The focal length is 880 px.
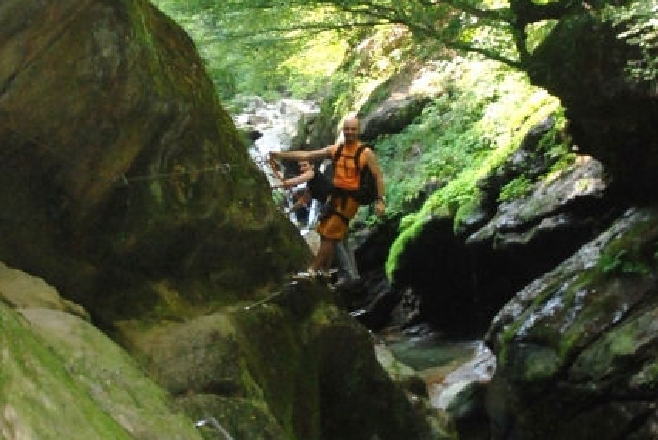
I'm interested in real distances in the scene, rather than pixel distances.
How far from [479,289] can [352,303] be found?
360cm

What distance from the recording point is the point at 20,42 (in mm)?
5435

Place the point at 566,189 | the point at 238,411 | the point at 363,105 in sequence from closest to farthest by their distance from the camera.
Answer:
the point at 238,411
the point at 566,189
the point at 363,105

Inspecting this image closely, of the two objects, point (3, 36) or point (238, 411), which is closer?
point (3, 36)

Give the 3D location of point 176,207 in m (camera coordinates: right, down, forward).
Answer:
(-1.30, -0.11, 7.51)

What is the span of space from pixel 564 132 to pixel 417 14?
5703 millimetres

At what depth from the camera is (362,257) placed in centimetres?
2053

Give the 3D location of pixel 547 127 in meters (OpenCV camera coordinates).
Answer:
(4.23, -1.80, 17.03)

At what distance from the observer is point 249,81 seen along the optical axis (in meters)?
14.1

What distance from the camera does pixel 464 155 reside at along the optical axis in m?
20.2

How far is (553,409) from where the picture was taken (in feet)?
36.5

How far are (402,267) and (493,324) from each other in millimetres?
5737

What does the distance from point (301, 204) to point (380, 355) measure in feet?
9.54

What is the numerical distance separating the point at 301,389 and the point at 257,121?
2762 centimetres

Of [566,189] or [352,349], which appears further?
[566,189]

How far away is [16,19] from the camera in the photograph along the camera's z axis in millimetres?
5236

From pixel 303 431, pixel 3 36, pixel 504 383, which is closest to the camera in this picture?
pixel 3 36

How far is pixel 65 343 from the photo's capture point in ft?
16.3

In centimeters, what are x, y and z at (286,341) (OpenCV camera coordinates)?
(-39, 112, 814)

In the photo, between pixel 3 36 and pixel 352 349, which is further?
pixel 352 349

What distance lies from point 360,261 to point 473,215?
4.03 meters

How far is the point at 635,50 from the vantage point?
1121 cm

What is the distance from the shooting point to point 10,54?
17.8 feet
